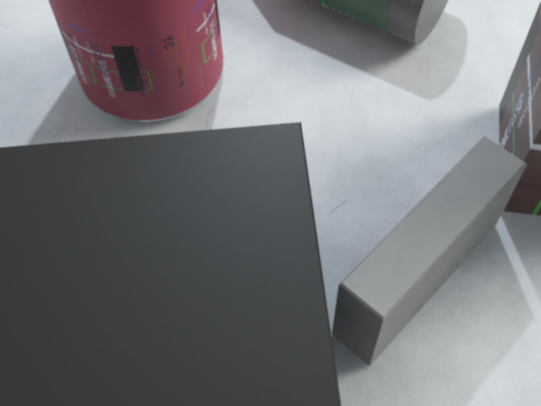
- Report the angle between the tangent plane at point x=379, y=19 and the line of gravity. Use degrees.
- 11°
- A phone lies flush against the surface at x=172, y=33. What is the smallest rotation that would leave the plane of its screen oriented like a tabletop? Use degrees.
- 90°
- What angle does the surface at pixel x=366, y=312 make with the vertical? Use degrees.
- 1°
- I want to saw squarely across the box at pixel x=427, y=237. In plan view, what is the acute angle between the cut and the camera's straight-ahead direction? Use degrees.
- 46°
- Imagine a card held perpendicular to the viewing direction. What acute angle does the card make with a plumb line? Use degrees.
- 58°
